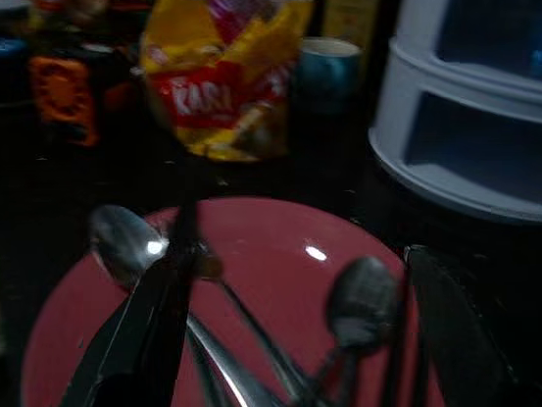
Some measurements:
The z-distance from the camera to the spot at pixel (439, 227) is thirty-four centimetres.
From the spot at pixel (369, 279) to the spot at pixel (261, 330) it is eight centimetres.
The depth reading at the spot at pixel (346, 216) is thirty-four centimetres.
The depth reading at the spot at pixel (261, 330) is twenty-two centimetres.
